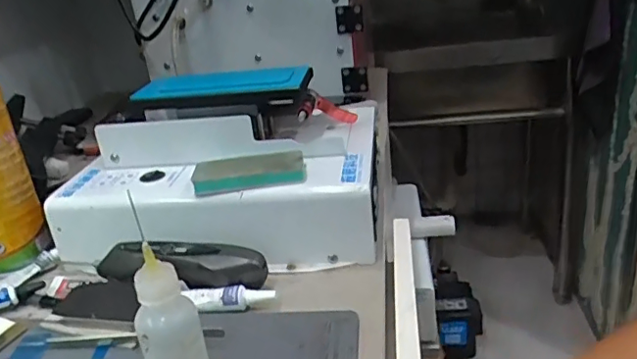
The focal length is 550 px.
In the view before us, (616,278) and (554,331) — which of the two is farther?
(554,331)

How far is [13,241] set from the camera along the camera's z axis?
1.659 feet

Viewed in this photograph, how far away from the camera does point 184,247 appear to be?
1.447ft

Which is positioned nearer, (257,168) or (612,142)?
(257,168)

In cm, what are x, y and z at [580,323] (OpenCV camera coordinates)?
(74.8, 41.0, 157.2)

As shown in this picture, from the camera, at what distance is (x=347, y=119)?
56.7cm

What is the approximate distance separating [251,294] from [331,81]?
1.984 feet

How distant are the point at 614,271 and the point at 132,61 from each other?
3.707ft

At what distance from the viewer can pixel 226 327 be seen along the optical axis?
38.9 centimetres

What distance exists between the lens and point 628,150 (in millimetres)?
1165

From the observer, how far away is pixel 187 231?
0.462 m

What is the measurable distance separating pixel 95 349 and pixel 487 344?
1.292 meters

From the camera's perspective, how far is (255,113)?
50.7 centimetres

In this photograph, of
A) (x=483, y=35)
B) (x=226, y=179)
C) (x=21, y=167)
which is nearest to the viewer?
(x=226, y=179)

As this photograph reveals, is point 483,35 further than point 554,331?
Yes

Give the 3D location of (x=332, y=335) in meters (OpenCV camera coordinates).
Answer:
(0.010, 0.105, 0.369)

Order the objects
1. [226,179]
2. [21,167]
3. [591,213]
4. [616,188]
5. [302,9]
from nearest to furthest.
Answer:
[226,179] < [21,167] < [302,9] < [616,188] < [591,213]

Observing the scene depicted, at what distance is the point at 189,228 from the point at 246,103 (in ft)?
0.411

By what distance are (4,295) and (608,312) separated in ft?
4.121

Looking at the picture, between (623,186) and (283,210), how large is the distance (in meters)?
0.980

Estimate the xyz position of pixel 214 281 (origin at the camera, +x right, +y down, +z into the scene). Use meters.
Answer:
(-0.081, 0.079, 0.426)

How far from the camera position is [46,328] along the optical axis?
1.353 feet

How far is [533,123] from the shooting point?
1.406 metres
